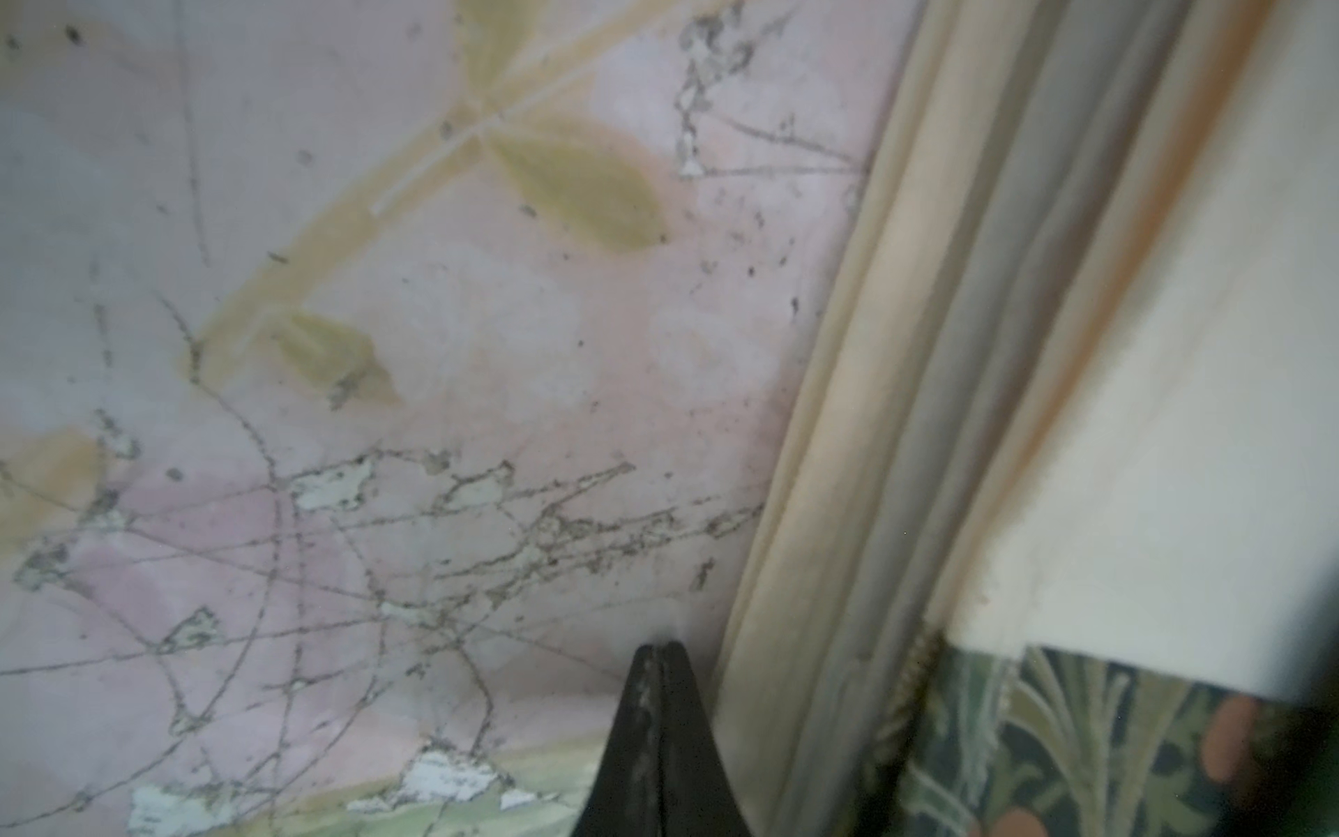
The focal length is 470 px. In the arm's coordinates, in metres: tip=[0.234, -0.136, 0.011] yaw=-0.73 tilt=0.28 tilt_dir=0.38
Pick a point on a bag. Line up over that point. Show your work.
Bag: pixel (1160, 436)
Going straight down, the gripper lands at: (659, 665)
Error right in the picture ≈ 0.071 m
Error up in the picture ≈ 0.051 m
Picture right, in the arm's axes = (cos(yaw), sin(yaw)) = (cos(-0.73), sin(-0.73)) = (0.745, -0.667)
Picture up, in the arm's axes = (-sin(yaw), cos(yaw)) = (0.667, 0.745)
Move = error right × picture right + error up × picture up = 0.071 × (0.745, -0.667) + 0.051 × (0.667, 0.745) = (0.087, -0.009) m
New position = tip + move = (0.234, -0.136) + (0.087, -0.009) = (0.321, -0.145) m
Distance to move = √(0.087² + (-0.009)²) = 0.087 m
Lined up already (within 0.02 m)? 0.087 ≥ 0.02, so no
